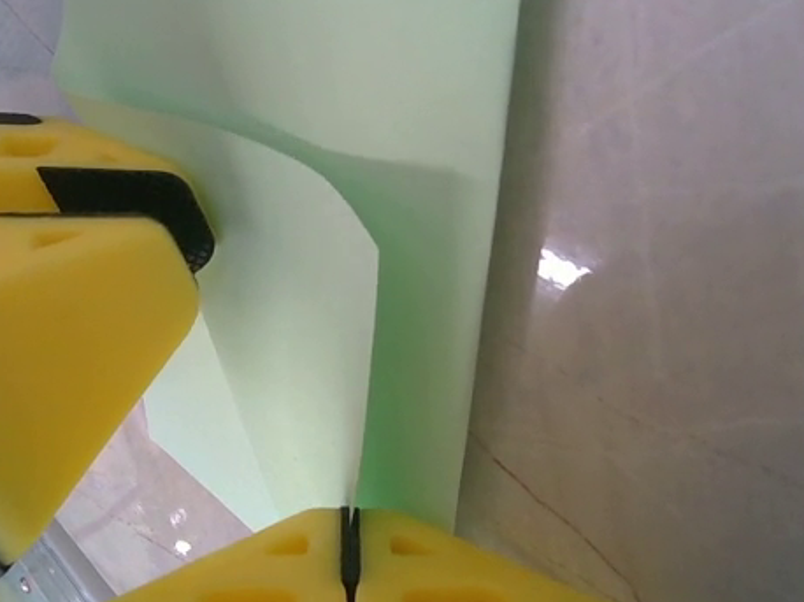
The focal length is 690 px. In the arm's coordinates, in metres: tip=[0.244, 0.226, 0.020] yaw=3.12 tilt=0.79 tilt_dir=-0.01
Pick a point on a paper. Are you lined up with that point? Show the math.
Paper: pixel (311, 11)
Spot straight below the gripper: (403, 506)
Error right in the picture ≈ -0.015 m
Error up in the picture ≈ 0.066 m
Picture right, in the arm's axes = (cos(yaw), sin(yaw)) = (cos(3.12), sin(3.12)) = (-1.000, 0.022)
Picture up, in the arm's axes = (-sin(yaw), cos(yaw)) = (-0.022, -1.000)
Move = error right × picture right + error up × picture up = -0.015 × (-1.000, 0.022) + 0.066 × (-0.022, -1.000) = (0.014, -0.066) m
Target = tip + move = (0.244, 0.226) + (0.014, -0.066) = (0.258, 0.160) m
Distance to move = √(0.014² + (-0.066)²) = 0.067 m
Lined up (within 0.02 m)? 0.067 ≥ 0.02, so no
